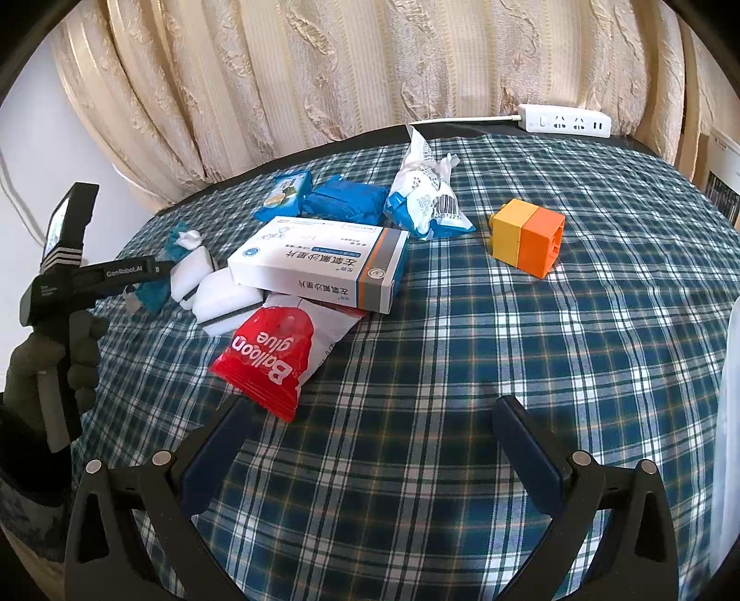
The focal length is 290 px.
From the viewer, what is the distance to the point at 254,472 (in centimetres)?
11.9

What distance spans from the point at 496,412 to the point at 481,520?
0.046 meters

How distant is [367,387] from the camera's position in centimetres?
13.8

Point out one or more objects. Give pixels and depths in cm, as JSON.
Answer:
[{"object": "red Balloon glue packet", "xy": [273, 351], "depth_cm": 13.8}, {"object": "power strip", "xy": [564, 120], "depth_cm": 29.8}, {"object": "white-blue bag", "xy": [426, 198], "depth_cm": 17.3}, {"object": "teal cloth", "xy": [154, 291], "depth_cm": 23.3}, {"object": "white medicine box", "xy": [319, 263], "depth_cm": 15.1}]

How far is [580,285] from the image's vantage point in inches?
5.47

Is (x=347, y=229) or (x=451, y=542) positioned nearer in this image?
(x=451, y=542)

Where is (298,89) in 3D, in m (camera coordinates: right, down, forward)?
(-0.121, -0.377, 0.359)

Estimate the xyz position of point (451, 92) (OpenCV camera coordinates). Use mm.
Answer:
(130, -353, 341)

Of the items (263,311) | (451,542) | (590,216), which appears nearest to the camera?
(451,542)

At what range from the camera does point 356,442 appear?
121 millimetres

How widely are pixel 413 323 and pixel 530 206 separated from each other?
10.6cm

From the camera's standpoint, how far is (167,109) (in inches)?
12.95

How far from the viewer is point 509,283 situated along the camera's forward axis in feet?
0.512

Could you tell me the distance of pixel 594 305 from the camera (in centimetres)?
12.8

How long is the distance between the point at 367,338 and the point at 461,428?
0.231 feet

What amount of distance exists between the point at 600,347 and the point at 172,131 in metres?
0.703

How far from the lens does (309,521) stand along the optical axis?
99 millimetres

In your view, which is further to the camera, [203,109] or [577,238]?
[203,109]
